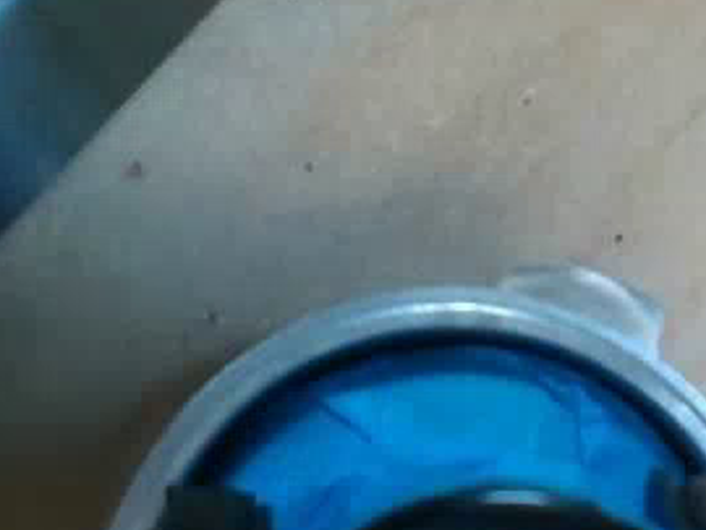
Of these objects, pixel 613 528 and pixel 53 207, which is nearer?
pixel 613 528

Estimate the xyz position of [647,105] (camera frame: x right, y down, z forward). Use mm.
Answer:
(30, -16, 159)

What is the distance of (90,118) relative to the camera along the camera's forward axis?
150mm

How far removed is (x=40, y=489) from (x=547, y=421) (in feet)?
0.17

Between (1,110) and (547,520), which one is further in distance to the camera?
(1,110)

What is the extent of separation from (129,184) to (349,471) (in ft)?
0.15

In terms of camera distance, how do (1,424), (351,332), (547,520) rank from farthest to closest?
1. (1,424)
2. (351,332)
3. (547,520)

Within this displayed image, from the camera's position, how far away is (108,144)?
0.15m

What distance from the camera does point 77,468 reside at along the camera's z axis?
5.80 inches

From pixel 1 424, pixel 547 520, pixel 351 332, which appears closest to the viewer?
pixel 547 520

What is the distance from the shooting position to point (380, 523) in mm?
89

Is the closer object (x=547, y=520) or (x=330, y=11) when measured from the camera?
(x=547, y=520)

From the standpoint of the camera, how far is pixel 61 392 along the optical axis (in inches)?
5.82

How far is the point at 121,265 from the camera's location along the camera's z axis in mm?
150

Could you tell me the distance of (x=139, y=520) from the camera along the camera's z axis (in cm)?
11.8

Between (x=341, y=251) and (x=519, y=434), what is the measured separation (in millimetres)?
41

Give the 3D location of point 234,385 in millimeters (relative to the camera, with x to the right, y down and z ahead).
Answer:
(-9, 9, 124)

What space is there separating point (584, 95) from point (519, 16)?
10 mm

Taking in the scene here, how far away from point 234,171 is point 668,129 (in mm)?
44

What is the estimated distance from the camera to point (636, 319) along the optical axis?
135 mm

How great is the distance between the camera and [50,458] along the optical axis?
147 millimetres

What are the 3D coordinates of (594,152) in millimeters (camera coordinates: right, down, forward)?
(24, -11, 158)

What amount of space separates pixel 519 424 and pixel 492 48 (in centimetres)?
5.2
